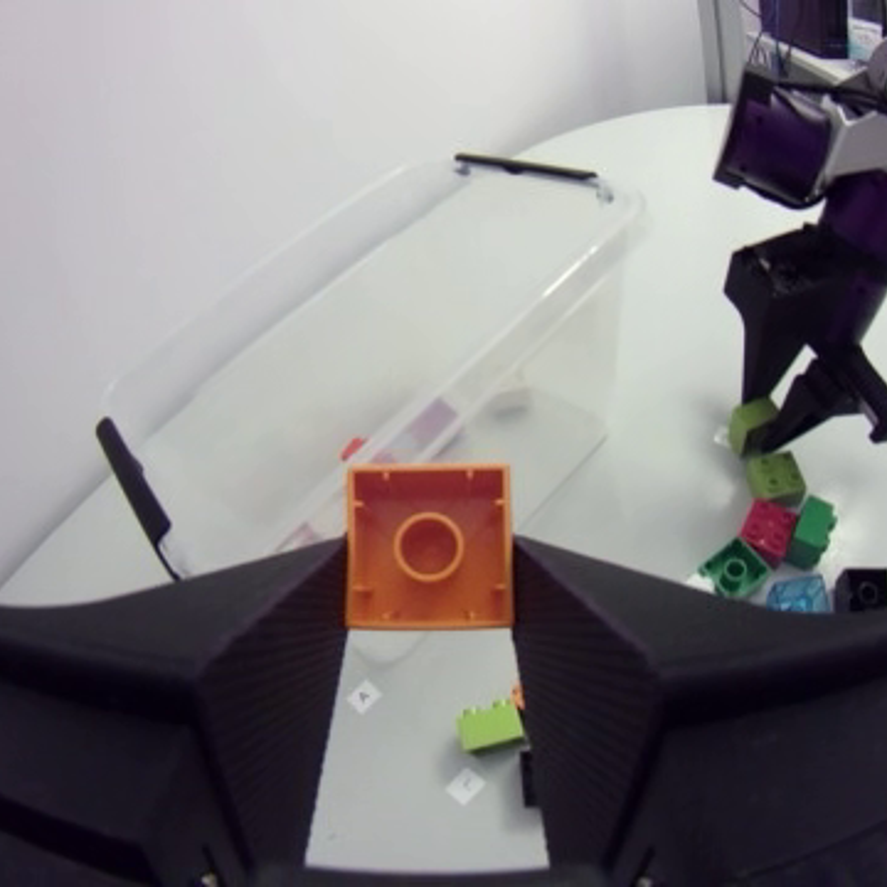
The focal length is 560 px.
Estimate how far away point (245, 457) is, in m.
0.35
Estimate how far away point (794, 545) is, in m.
0.26
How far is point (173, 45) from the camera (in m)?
0.41
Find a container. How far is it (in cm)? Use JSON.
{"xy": [279, 321], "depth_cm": 34.1}
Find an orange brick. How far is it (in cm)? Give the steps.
Location: (429, 543)
Endpoints: (428, 464), (428, 629)
Size in the image = 629 - 464 = 165 px
Physical size ≈ 3.2 cm
Distance from the camera = focal length × physical size / size in the image = 560 × 3.2 / 165 = 10.9 cm
